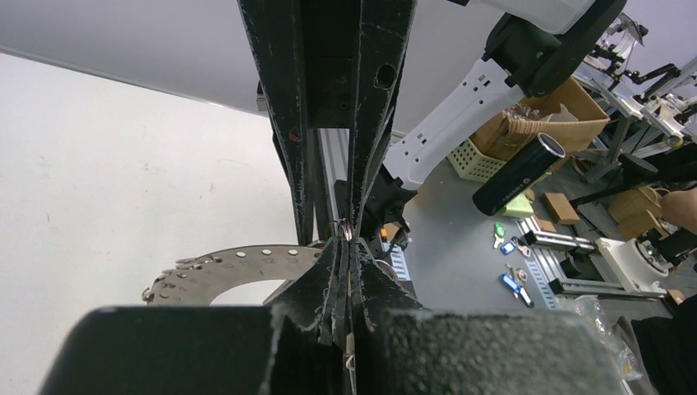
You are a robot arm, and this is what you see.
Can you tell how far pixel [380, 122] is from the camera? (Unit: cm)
16 centimeters
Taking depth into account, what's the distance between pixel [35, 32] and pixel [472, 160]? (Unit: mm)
831 millimeters
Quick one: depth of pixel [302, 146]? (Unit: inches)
6 inches
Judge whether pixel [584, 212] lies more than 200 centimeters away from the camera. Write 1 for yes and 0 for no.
1
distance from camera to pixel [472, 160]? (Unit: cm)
83 centimeters
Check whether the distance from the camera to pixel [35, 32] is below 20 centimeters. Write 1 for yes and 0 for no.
0
